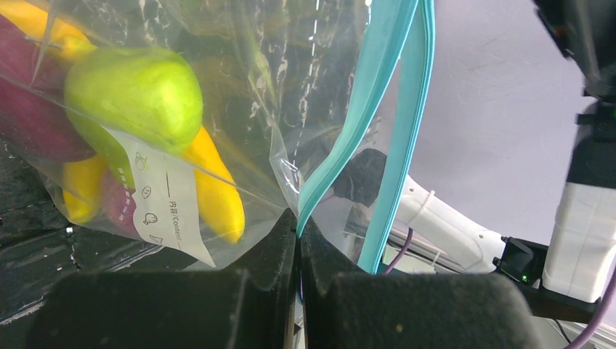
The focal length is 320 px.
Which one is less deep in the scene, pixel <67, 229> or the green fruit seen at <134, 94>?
the green fruit seen at <134, 94>

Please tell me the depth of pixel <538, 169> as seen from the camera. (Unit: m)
about 0.628 meters

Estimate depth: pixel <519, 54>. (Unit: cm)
about 58.9 centimeters

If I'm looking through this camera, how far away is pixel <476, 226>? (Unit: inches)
about 18.5 inches

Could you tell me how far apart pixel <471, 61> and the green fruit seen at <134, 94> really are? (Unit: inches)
about 26.0 inches

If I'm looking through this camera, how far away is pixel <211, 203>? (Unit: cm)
about 22.6 centimeters

